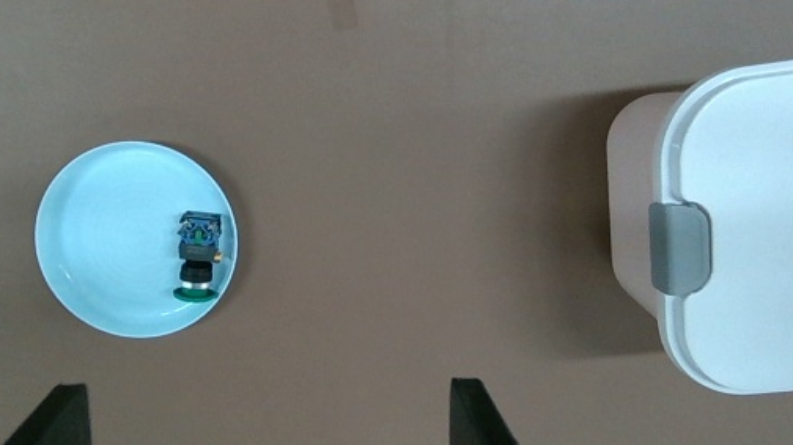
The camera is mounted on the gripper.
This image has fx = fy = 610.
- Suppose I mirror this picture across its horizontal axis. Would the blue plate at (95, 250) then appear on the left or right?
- Left.
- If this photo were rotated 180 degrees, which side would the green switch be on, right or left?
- Right.
